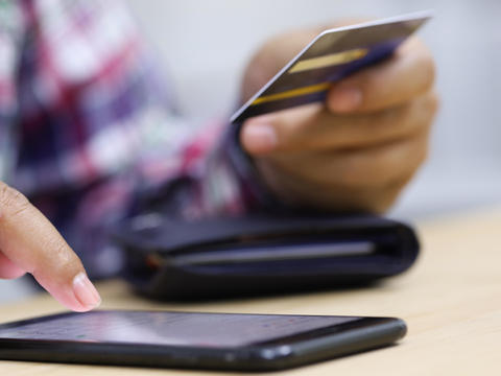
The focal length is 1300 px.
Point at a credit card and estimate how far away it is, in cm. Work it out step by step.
Pixel: (330, 63)
Edges: (230, 119), (428, 10)
Size in the image = √((428 - 230)² + (119 - 10)²) = 226 px
True size ≈ 7.7 cm
Depth = focal length · true size / size in the image = 1300 · 7.7 / 226 = 44.3 cm
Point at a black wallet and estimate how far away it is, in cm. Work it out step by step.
Pixel: (261, 254)
Edges: (125, 258), (418, 248)
Size in the image = √((418 - 125)² + (258 - 248)²) = 293 px
True size ≈ 10.8 cm
Depth = focal length · true size / size in the image = 1300 · 10.8 / 293 = 47.9 cm
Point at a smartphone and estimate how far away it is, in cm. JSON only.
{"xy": [175, 338], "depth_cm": 34.4}
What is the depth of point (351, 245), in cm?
48.7
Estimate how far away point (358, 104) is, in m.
0.497
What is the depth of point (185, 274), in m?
0.462
